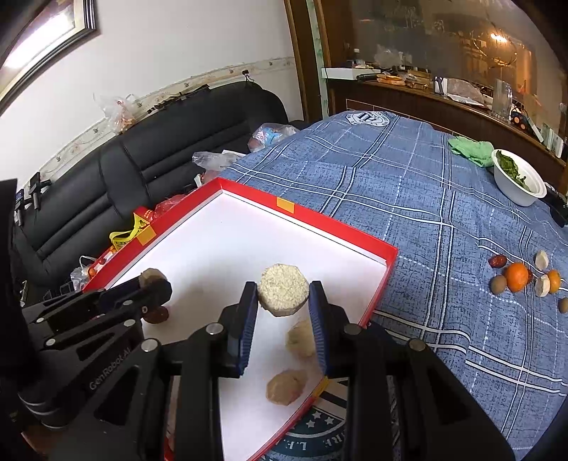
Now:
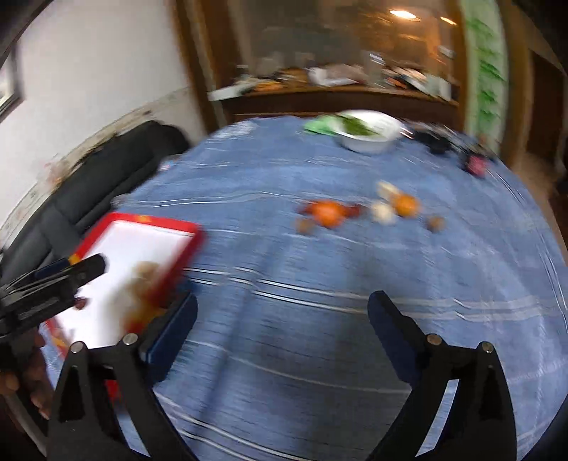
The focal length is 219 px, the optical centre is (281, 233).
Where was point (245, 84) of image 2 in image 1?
[364, 70]
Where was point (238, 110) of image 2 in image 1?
[348, 95]
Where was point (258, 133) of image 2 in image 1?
[397, 131]
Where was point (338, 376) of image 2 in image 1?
out of view
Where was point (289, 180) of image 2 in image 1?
[467, 213]
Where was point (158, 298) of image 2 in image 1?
hidden
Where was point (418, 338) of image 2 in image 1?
on the gripper
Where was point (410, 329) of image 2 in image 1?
on the gripper
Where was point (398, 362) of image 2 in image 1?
on the gripper
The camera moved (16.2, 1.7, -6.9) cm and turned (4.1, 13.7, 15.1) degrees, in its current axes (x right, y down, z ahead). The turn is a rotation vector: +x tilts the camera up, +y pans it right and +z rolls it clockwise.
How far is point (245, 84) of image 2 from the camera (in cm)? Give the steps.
Same point in image 1: (364, 70)
Lens distortion: too large to triangulate
Estimated depth ≈ 86.1 cm
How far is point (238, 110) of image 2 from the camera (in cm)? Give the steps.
Same point in image 1: (348, 95)
Lens distortion: too large to triangulate
Estimated depth ≈ 98.9 cm
